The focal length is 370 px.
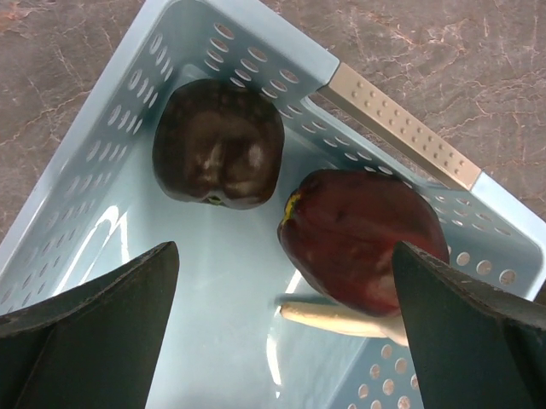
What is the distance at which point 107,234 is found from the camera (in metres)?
0.202

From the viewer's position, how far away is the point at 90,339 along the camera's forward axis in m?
0.085

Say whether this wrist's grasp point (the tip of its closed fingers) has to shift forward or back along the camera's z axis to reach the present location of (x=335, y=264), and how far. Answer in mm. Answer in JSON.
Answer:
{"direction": "forward", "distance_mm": 20}

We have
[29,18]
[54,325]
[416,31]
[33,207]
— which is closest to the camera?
[54,325]

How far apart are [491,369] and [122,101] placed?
0.135m

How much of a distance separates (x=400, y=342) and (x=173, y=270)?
0.130 metres

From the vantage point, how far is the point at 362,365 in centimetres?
24.0

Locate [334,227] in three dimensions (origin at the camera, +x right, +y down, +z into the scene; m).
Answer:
(0.028, 0.011, 0.167)

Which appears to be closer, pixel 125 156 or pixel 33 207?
pixel 33 207

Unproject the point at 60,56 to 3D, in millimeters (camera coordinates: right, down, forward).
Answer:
(-106, -74, 188)

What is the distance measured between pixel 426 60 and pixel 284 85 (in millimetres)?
129

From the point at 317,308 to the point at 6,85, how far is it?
0.203 meters

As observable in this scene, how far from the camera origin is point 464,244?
0.696 feet

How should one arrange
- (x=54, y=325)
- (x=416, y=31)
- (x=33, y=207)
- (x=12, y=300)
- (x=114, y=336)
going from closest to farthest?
(x=54, y=325)
(x=114, y=336)
(x=33, y=207)
(x=12, y=300)
(x=416, y=31)

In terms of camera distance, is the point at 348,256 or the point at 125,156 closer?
the point at 348,256

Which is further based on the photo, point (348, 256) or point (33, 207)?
point (348, 256)

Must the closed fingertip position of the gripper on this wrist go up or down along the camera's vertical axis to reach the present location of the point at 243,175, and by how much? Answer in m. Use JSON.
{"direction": "up", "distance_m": 0.032}

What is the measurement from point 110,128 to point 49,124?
3.06 inches

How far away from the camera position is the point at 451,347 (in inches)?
3.70

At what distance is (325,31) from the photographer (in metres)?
0.215

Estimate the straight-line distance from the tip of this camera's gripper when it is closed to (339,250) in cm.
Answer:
3.1

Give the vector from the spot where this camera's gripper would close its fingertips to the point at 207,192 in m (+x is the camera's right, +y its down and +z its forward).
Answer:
(-0.034, -0.024, 0.016)

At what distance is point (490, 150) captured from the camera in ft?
0.830

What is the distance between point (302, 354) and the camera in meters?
0.239

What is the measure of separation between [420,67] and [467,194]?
110 mm

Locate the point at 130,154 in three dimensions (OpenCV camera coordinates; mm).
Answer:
(-75, -26, 199)

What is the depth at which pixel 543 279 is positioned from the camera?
171mm
